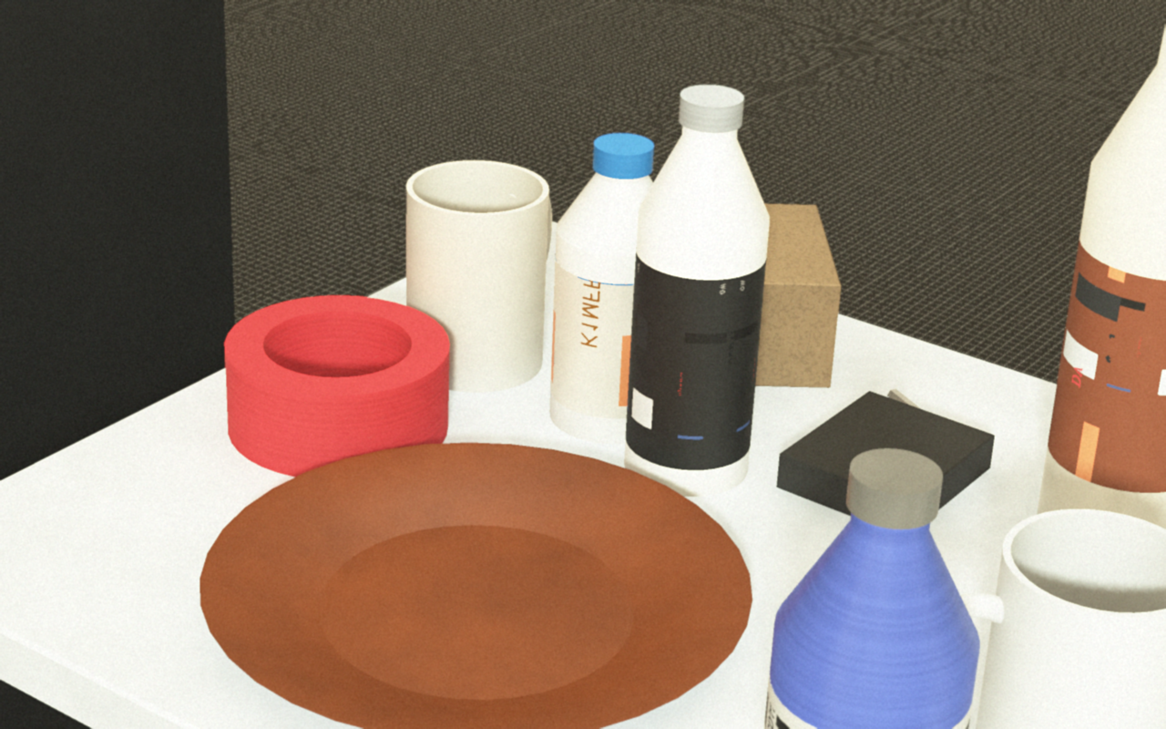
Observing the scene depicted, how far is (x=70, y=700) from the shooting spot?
96.2cm

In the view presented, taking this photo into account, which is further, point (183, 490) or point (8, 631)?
point (183, 490)

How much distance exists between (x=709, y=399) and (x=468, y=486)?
0.410ft

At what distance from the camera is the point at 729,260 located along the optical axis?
3.432 ft

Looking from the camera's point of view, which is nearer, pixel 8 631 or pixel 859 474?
pixel 859 474

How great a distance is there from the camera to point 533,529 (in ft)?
3.478

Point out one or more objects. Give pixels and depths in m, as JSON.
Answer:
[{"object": "mug", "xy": [481, 267], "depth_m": 1.159}]

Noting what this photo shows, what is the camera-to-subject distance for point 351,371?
3.875 ft

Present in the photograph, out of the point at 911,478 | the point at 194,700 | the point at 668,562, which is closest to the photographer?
the point at 911,478

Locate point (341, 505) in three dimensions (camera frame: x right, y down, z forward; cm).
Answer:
(-11.6, 6.7, 105.7)

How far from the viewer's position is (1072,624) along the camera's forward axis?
0.823 metres

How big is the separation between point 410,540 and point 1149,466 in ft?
1.147

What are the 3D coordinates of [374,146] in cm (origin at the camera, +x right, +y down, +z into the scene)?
(-30.7, -32.2, 325.7)

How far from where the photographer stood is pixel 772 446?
1152mm

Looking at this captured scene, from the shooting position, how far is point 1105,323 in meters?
1.017

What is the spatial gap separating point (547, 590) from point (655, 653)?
0.075 m

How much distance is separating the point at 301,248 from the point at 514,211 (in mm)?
1804

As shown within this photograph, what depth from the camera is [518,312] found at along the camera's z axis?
1.180 m
